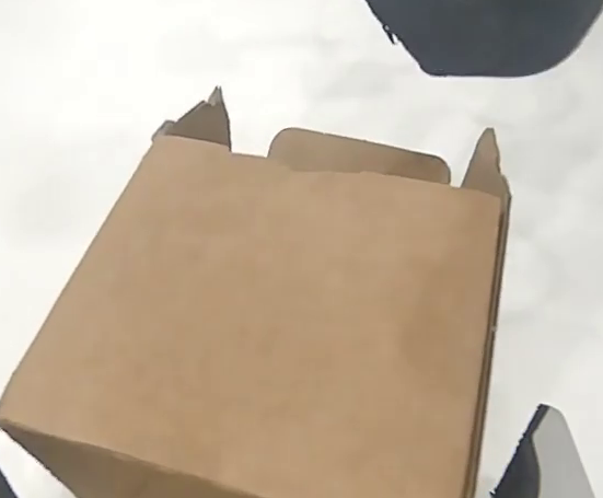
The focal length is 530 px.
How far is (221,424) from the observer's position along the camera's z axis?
0.08 m

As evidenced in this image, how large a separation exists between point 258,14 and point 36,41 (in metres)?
0.13

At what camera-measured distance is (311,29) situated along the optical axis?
0.34m

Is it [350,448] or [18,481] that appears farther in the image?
[18,481]

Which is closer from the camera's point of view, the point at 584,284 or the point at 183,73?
the point at 584,284

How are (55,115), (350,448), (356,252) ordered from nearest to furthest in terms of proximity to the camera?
(350,448) < (356,252) < (55,115)

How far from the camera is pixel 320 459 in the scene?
81 millimetres

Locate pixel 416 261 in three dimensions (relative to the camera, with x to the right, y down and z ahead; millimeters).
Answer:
(23, 3, 110)

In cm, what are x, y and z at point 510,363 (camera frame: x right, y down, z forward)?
(7.2, 3.9, 18.2)

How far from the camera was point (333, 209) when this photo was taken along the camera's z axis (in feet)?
0.39

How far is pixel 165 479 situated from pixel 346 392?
35 mm

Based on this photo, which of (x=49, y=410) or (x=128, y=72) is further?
(x=128, y=72)

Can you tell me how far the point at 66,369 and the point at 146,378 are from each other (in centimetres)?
1.5

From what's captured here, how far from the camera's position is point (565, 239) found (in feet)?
0.74

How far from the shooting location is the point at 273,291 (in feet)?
0.34

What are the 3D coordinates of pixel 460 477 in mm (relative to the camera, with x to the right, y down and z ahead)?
(27, 37, 82)

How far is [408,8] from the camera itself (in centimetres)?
14.9

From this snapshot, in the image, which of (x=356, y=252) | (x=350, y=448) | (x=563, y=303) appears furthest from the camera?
(x=563, y=303)

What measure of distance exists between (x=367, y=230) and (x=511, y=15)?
0.07 m

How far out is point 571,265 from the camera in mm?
215

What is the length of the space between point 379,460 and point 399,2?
11.6 centimetres

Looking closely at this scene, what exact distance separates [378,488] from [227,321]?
4.1 cm

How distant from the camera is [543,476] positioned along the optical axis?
0.309 feet
